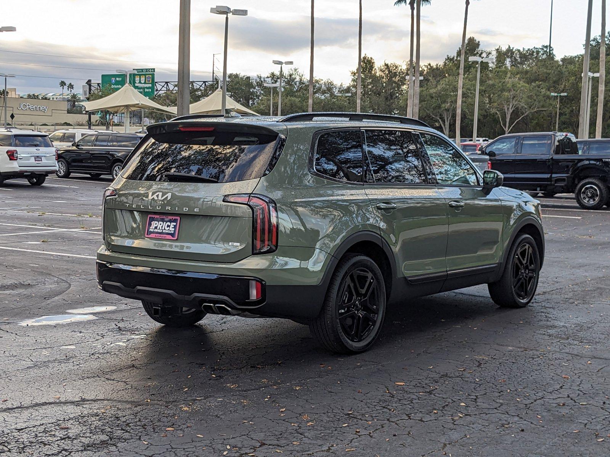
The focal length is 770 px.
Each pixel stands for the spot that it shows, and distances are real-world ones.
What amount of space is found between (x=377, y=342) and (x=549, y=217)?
14.0 meters

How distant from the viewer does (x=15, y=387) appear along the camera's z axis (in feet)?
16.9

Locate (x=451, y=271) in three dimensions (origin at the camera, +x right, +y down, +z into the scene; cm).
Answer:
(133, 39, 704)

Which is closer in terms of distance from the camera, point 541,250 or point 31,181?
point 541,250

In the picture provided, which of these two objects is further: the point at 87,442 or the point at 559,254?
the point at 559,254

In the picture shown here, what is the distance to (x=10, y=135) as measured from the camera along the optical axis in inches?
1043

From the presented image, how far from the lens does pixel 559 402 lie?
5008mm

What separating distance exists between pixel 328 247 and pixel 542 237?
3.68 m

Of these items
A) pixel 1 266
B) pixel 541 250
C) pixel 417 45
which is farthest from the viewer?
pixel 417 45

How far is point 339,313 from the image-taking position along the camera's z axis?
595cm

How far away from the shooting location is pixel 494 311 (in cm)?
798

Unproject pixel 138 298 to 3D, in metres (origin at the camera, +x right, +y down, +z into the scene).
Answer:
(-1.26, 0.53, 5.82)

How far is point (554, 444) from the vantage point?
14.0 ft

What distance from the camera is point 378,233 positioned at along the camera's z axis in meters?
6.15

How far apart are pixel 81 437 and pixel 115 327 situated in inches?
109

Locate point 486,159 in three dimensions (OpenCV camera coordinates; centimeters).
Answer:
(567, -215, 2414)

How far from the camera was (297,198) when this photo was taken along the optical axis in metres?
5.56

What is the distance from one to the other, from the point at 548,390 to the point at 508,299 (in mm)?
2807

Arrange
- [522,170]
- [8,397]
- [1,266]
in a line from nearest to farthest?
[8,397] → [1,266] → [522,170]

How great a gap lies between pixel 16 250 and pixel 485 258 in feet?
24.4

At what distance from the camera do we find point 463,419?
4.65 m

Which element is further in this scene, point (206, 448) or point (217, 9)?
point (217, 9)

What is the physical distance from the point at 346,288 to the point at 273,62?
1985 inches
